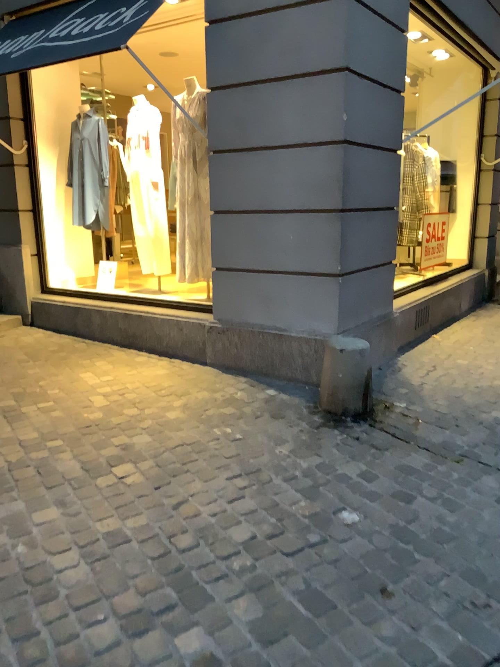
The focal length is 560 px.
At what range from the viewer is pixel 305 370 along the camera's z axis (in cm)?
377

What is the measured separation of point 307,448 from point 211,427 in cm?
57

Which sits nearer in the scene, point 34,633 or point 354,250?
point 34,633

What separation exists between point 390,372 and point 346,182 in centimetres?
143

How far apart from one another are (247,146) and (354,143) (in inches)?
28.0

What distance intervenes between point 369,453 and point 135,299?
2652 mm

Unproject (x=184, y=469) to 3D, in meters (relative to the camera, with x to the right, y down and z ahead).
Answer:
(-0.31, 0.69, 2.67)

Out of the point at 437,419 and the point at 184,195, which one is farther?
the point at 184,195

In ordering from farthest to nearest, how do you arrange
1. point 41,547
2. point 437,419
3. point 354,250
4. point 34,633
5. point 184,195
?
point 184,195 > point 354,250 > point 437,419 > point 41,547 > point 34,633

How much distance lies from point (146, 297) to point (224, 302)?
3.21 ft

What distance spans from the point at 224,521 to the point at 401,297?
325 centimetres

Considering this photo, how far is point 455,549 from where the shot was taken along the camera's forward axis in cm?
210

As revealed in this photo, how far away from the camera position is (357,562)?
2025mm

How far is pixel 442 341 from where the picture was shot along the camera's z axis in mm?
4988

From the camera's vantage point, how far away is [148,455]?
2.78 metres

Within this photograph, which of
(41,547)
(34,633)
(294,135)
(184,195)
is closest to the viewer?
(34,633)

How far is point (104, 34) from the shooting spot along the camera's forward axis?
3762 millimetres

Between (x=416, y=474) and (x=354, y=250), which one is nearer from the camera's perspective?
(x=416, y=474)

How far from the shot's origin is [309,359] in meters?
3.75

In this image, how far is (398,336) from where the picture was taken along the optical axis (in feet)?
15.1

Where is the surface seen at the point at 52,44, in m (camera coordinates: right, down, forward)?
(-1.34, -1.91, 3.77)

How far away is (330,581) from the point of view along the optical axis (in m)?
1.93

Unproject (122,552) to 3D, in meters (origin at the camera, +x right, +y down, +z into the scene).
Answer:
(-0.47, 0.84, 2.06)
